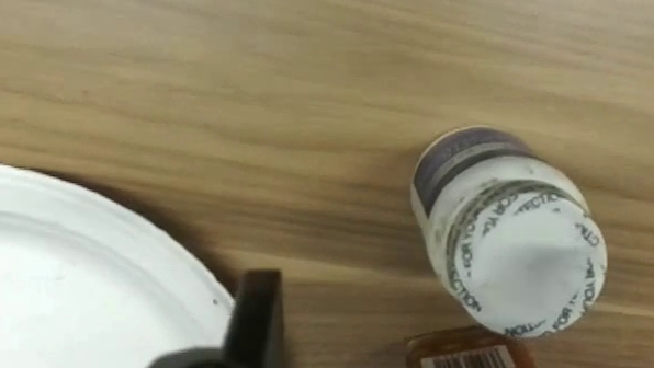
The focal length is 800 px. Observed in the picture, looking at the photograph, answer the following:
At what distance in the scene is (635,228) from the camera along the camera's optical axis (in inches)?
11.32

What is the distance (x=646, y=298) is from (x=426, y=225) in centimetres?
10.4

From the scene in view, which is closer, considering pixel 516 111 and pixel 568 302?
pixel 568 302

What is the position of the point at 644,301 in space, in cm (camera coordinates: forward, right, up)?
(29.4, 11.7, -4.4)

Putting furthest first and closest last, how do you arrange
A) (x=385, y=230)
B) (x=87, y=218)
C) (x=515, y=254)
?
(x=385, y=230)
(x=87, y=218)
(x=515, y=254)

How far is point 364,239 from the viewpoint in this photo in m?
0.290

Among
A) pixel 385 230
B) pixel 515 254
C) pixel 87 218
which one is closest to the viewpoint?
pixel 515 254

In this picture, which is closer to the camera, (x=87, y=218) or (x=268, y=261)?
(x=87, y=218)

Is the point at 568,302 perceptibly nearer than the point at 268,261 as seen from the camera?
Yes

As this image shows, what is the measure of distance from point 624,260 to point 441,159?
3.45 inches

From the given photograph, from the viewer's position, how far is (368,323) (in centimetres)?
29.7

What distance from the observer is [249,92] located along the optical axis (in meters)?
0.279

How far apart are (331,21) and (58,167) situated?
10.8 centimetres

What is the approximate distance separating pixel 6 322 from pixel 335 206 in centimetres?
12.8

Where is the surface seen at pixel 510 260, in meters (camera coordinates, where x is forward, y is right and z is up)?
(0.208, 0.048, -0.020)

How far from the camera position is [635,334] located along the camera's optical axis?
297mm

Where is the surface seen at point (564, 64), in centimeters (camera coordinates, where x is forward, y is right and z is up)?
(27.5, 8.2, 4.1)

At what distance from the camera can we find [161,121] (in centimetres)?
28.1

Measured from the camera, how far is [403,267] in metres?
0.292

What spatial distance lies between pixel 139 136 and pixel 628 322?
190 millimetres

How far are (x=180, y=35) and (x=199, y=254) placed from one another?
3.07 inches

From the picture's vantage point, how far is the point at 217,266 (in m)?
0.293

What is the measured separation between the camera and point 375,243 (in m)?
0.290
